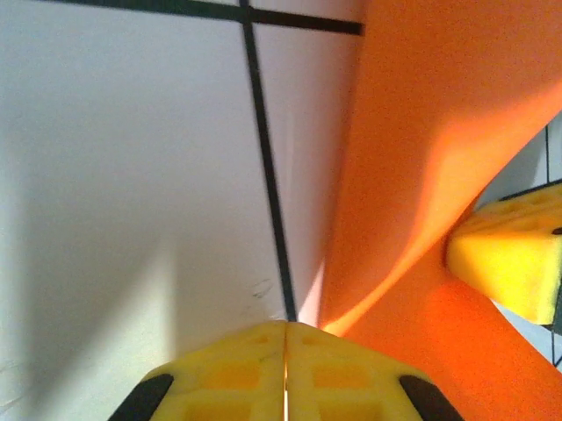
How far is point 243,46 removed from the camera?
87mm

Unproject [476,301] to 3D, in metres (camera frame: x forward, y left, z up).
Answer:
(0.148, -0.085, -0.038)

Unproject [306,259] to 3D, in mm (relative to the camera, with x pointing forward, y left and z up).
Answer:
(101, -8, -14)

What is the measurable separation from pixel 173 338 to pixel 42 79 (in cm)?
5.9

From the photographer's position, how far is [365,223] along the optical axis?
0.373 ft

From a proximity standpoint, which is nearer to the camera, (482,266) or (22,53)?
(22,53)

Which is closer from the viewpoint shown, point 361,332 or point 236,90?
point 236,90

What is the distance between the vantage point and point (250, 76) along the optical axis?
88 millimetres

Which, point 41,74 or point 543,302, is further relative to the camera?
point 543,302

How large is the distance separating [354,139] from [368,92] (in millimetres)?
16

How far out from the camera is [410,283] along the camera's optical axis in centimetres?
12.9

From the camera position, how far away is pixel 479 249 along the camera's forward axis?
5.11 inches

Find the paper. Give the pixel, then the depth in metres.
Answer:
(421, 132), 0.122 metres

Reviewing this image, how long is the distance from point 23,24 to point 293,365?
8.0 cm

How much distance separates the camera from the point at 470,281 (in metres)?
0.135

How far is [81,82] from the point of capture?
6.7 centimetres

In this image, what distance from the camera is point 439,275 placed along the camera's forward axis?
0.462ft

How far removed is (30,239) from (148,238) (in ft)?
0.070
